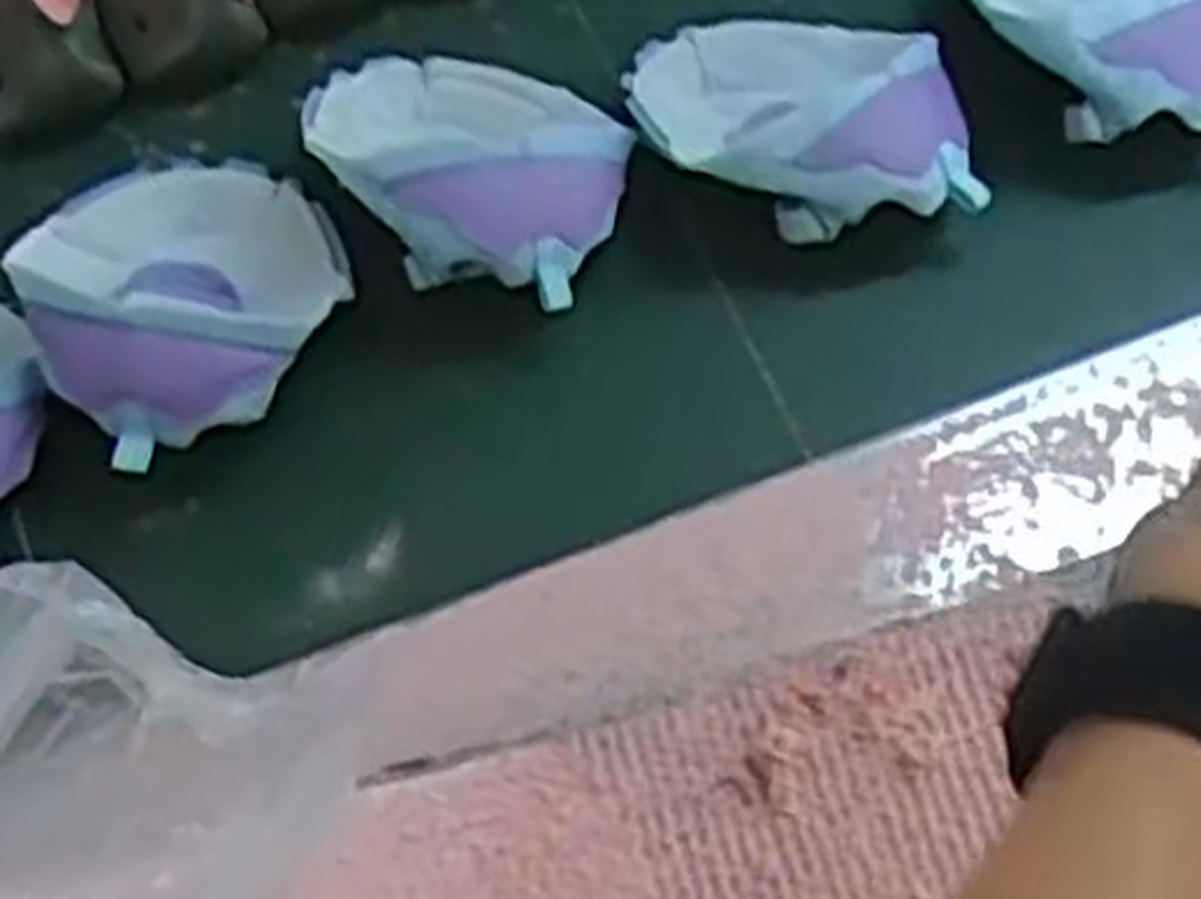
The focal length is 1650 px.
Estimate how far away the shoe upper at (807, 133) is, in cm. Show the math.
Endpoints: (636, 126), (967, 126)
True span ~ 14.1 cm
Span in pixels = 967 - 636 = 331 px
Depth = focal length * true span / span in pixels = 1650 * 14.1 / 331 = 70.3 cm
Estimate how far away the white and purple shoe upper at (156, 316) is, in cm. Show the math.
Endpoints: (41, 372), (340, 239)
True span ~ 13.2 cm
Span in pixels = sqrt((340 - 41)**2 + (372 - 239)**2) = 327 px
Depth = focal length * true span / span in pixels = 1650 * 13.2 / 327 = 66.6 cm
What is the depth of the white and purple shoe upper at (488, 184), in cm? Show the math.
Endpoints: (301, 140), (635, 140)
True span ~ 13.8 cm
Span in pixels = 635 - 301 = 334 px
Depth = focal length * true span / span in pixels = 1650 * 13.8 / 334 = 68.2 cm
